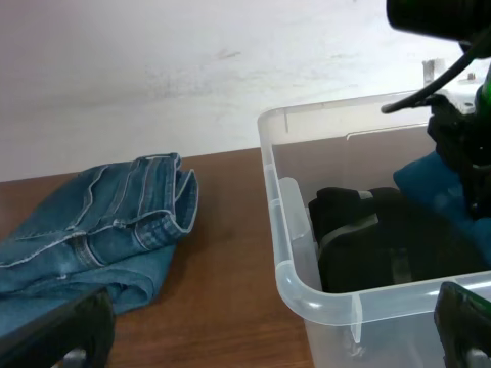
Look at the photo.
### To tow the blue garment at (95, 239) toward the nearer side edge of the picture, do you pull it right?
no

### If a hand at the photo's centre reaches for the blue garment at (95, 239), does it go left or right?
left

